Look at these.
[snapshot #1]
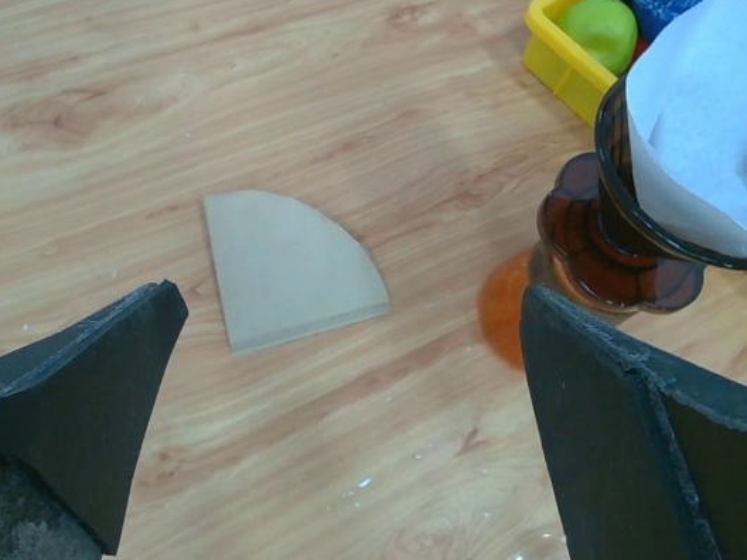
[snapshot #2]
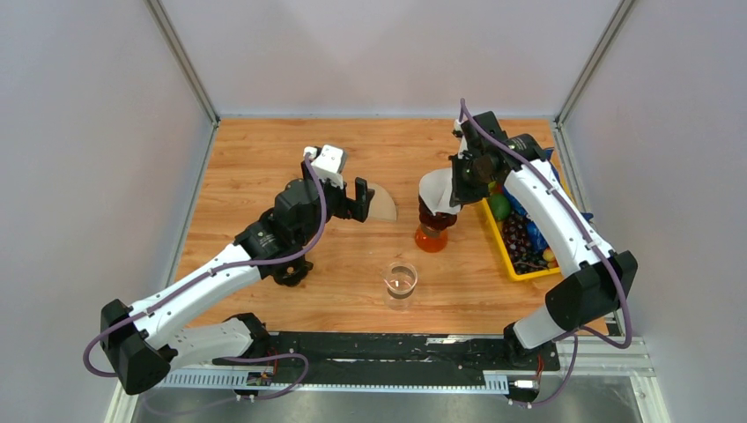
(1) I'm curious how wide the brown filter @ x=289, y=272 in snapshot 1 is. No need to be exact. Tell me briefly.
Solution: roughly 4 inches
